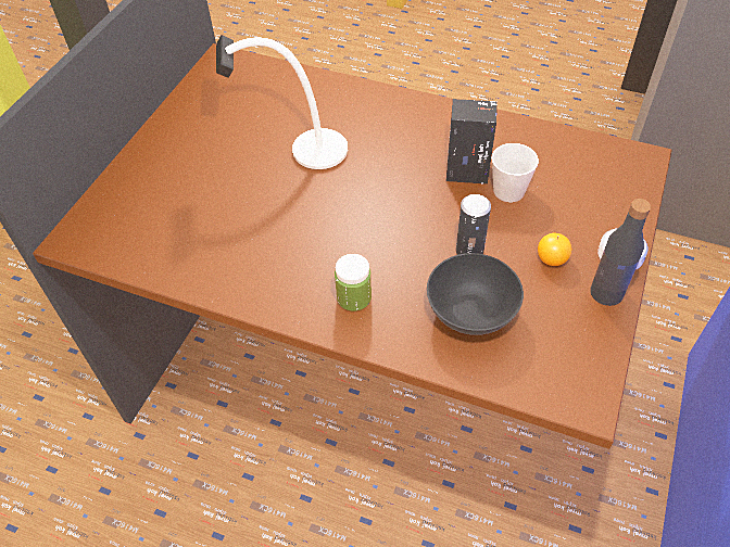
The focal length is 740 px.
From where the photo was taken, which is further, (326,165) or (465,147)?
(326,165)

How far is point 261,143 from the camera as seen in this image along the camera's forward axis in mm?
1602

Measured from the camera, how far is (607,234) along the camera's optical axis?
137.3cm

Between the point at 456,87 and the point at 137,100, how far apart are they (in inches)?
59.48

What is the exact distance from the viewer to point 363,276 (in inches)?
49.39

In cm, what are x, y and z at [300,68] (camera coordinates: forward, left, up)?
(140.5, 12.2, 38.9)

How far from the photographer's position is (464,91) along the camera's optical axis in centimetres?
279.5

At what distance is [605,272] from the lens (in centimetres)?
126.2

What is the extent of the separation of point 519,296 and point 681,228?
1.281m

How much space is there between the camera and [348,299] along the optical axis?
1291 millimetres

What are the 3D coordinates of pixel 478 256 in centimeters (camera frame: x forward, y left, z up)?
(132.0, -20.4, 3.0)

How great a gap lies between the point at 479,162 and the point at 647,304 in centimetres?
98.5

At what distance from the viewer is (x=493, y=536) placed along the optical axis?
1.768 metres

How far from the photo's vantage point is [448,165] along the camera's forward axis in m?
1.482

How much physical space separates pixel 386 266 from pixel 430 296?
13.7 cm

